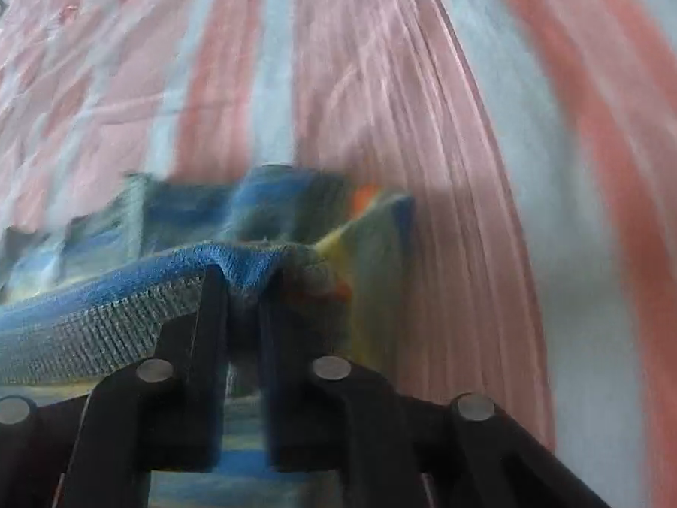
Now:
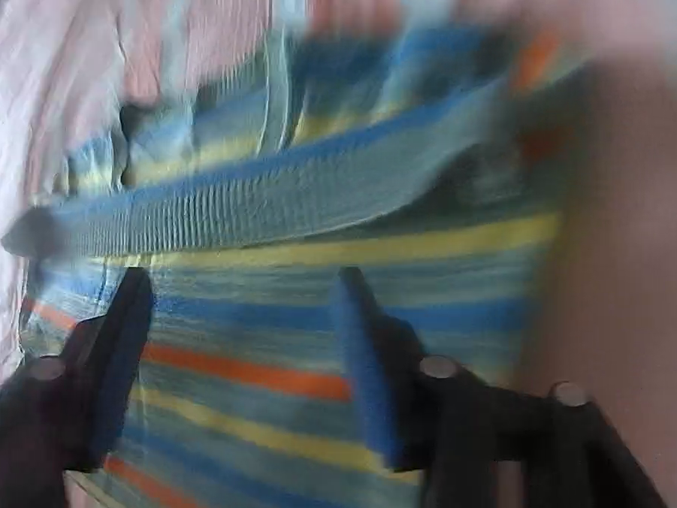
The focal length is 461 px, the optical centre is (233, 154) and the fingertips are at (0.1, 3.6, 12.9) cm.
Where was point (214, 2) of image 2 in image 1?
[101, 141]
